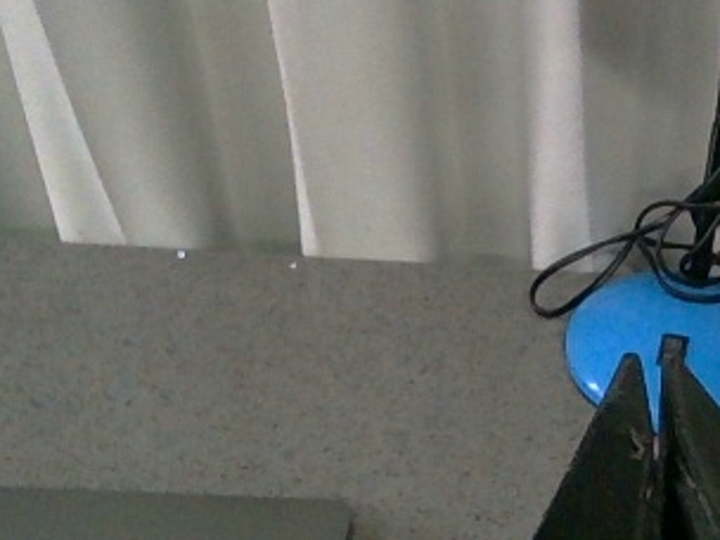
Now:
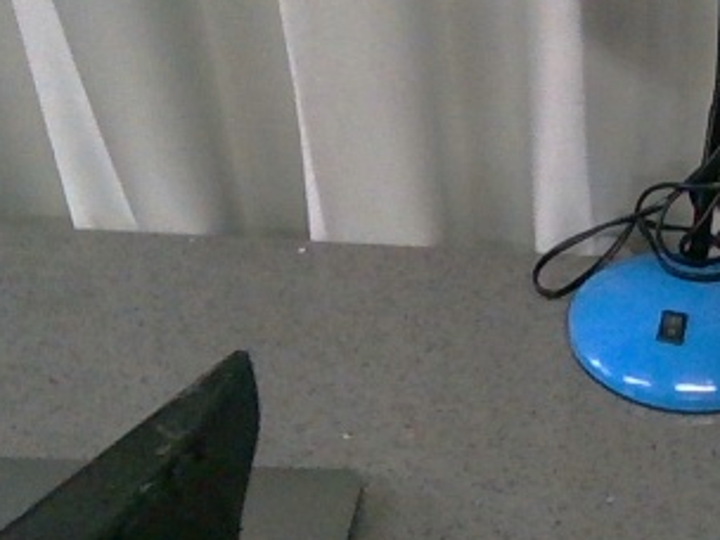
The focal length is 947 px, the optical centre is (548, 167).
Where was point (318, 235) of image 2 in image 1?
[310, 250]
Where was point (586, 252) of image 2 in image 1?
[584, 269]
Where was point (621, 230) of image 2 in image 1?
[620, 248]
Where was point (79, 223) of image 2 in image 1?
[65, 236]
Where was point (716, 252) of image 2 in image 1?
[717, 271]
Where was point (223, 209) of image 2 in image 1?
[213, 223]
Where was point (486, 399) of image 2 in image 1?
[481, 423]
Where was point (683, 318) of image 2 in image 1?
[683, 341]
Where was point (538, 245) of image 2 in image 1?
[536, 262]
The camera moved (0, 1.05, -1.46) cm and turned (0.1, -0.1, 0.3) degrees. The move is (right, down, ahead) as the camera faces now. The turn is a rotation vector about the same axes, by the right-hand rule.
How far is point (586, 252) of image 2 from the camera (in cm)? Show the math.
In image 1: (584, 269)
Lens distortion: small
Without the rotation = (584, 269) rotated by (-0.1, 0.1, -0.3) degrees = (586, 270)
Parallax in y = 270 - 252 = 18 px
Pixels from centre = 270 - 167 = 103 px
Depth = (focal length × move down - pixels from centre × move ahead) / parallax = (947 × 1.05 - 103 × (-1.46)) / 18 = (994.35 - (-150.38)) / 18 = 1144.73 / 18 = 63.6 cm
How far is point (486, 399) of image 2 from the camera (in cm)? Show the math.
In image 1: (481, 423)
Lens distortion: small
Without the rotation = (481, 423) rotated by (-0.1, 0.1, -0.3) degrees = (484, 425)
Parallax in y = 425 - 399 = 26 px
Pixels from centre = 425 - 167 = 258 px
Depth = (focal length × move down - pixels from centre × move ahead) / parallax = (947 × 1.05 - 258 × (-1.46)) / 26 = (994.35 - (-376.68)) / 26 = 1371.03 / 26 = 52.7 cm
